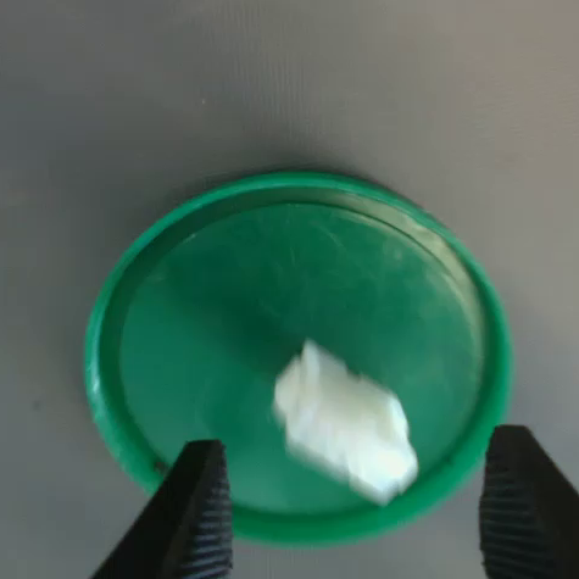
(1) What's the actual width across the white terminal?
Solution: 2.1 cm
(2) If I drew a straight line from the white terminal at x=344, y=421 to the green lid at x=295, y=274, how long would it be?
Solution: 3.1 cm
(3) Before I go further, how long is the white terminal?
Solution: 3.6 cm
